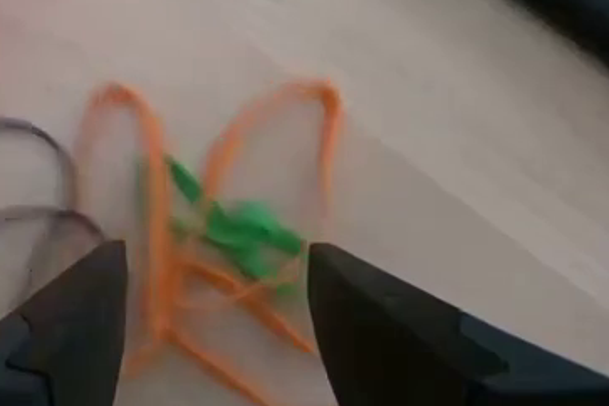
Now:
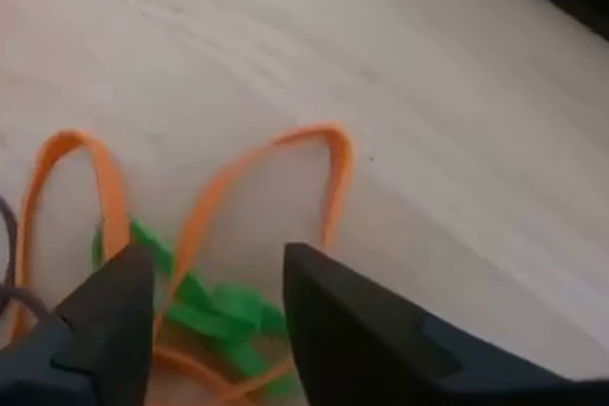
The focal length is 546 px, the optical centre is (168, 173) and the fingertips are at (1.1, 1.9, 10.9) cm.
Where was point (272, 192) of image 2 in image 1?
[278, 135]
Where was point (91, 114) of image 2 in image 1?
[127, 71]
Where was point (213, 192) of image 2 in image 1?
[232, 135]
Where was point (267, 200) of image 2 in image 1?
[274, 141]
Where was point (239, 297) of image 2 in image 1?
[251, 211]
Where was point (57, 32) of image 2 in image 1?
[98, 3]
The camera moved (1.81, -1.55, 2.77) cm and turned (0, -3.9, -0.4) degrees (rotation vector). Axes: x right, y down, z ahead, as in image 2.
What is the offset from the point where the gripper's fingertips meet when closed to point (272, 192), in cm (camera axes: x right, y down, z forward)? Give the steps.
Same point in image 1: (278, 135)
Lens distortion: small
Corrected for the turn = (278, 135) rotated by (0, 3.9, 0.4) degrees = (318, 135)
Parallax in y = 135 - 192 = -57 px
Pixels from centre = 135 - 173 = -38 px
Depth = (focal length * move down - pixels from centre * move ahead) / parallax = (546 * (-1.55) - (-38) * 2.77) / (-57) = (-846.3 - (-105.26)) / (-57) = -741.04 / (-57) = 13.0 cm
Right of the camera = (x - centre x) * depth / focal length = (272 - 168) * 13.0 / 546 = 2.5 cm
Down from the camera = (y - centre y) * depth / focal length = (192 - 173) * 13.0 / 546 = 0.5 cm
Offset = (right, down, depth) - fingertips = (2.5, 0.5, 13.0) - (1.1, 1.9, 10.9) = (1.4, -1.4, 2.1) cm
Would the fingertips close on that exact spot? no
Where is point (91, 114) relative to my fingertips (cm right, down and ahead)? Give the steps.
Same point in image 1: (127, 71)
Lens distortion: small
Corrected for the turn = (127, 71) rotated by (0, 3.9, 0.4) degrees = (165, 71)
Parallax in x = 165 - 91 = 74 px
Pixels from centre = 165 - 168 = -3 px
Depth = (focal length * move right - pixels from centre * move ahead) / parallax = (546 * 1.81 - (-3) * 2.77) / 74 = (988.26 - (-8.31)) / 74 = 996.57 / 74 = 13.5 cm
Right of the camera = (x - centre x) * depth / focal length = (91 - 168) * 13.5 / 546 = -1.9 cm
Down from the camera = (y - centre y) * depth / focal length = (114 - 173) * 13.5 / 546 = -1.5 cm
Offset = (right, down, depth) - fingertips = (-1.9, -1.5, 13.5) - (1.1, 1.9, 10.9) = (-3.0, -3.4, 2.6) cm
Would the fingertips close on that exact spot? no
